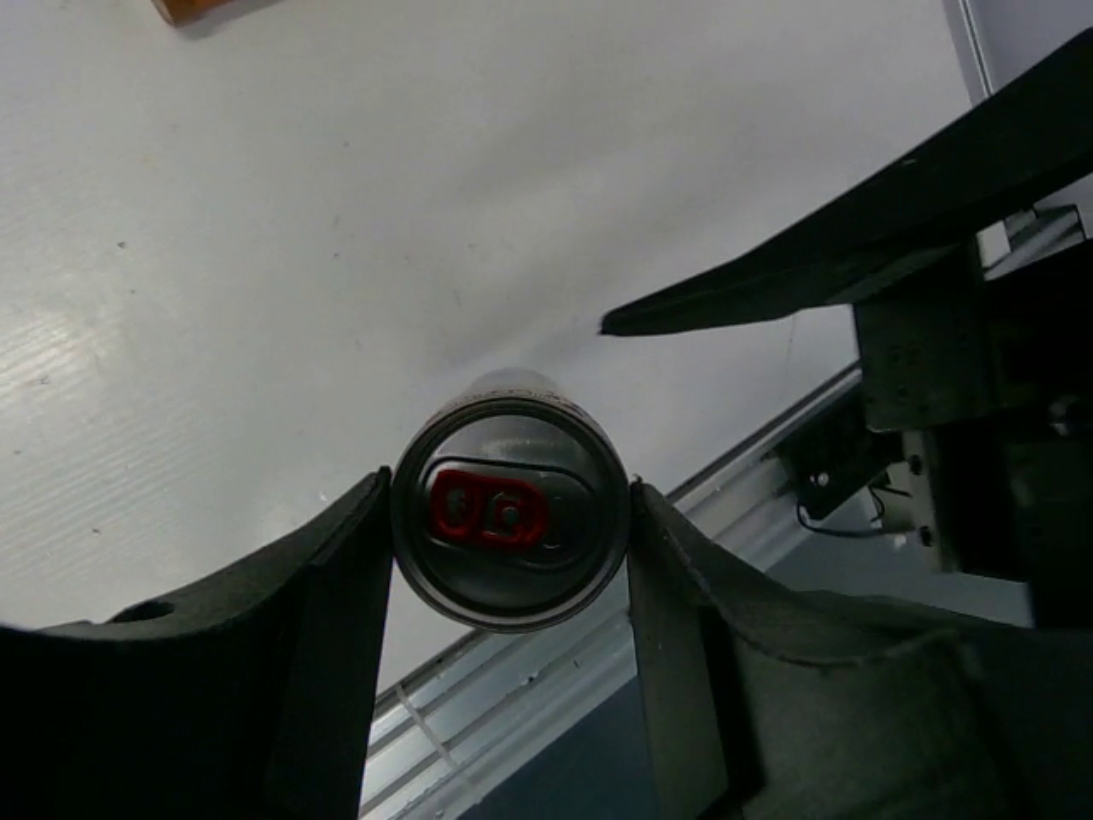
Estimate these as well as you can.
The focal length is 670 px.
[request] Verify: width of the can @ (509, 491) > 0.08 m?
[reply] Nope
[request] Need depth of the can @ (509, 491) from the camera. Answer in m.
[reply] Around 0.140 m
